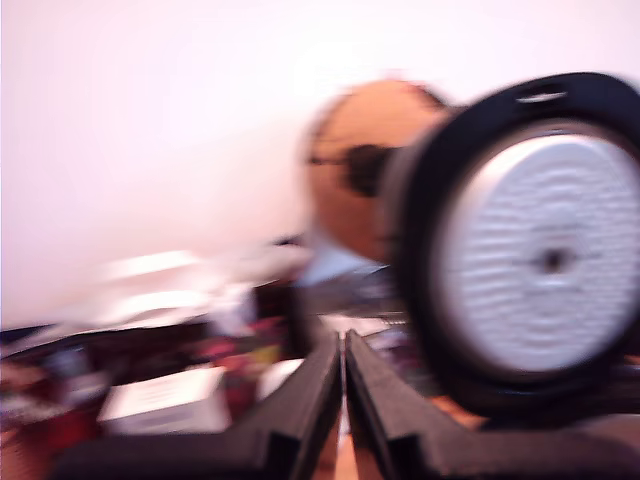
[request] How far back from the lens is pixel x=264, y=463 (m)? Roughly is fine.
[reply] about 0.05 meters
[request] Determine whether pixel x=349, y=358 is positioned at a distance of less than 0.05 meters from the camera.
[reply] no
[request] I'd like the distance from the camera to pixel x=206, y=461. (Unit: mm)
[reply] about 53 millimeters
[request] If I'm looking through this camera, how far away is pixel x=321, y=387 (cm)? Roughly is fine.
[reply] about 9 centimeters
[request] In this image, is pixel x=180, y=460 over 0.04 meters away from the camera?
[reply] yes
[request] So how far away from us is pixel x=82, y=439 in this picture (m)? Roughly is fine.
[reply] about 0.49 meters
